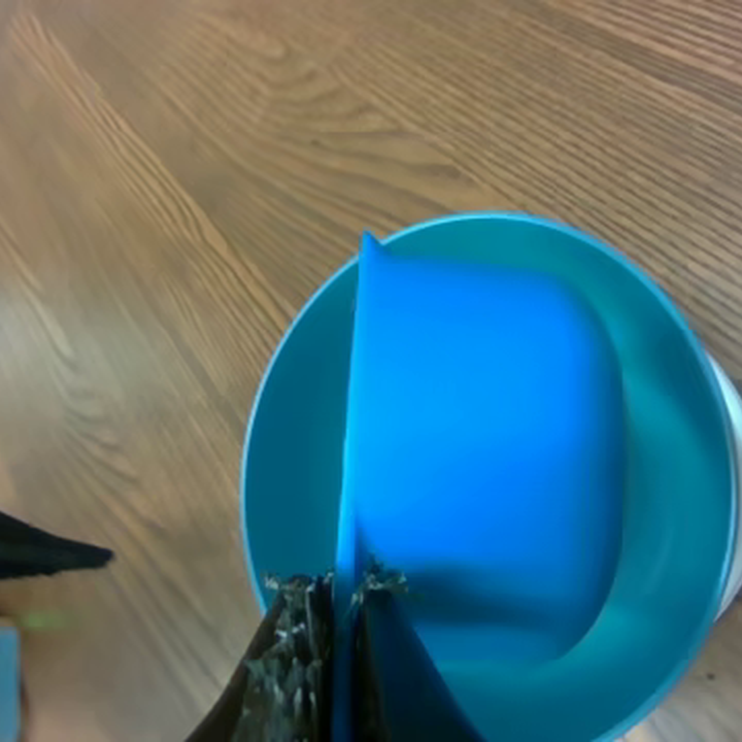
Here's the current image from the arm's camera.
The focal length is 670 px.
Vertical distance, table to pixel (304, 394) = 8.4 cm.
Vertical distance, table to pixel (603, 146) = 0.0 cm.
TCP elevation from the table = 20.6 cm.
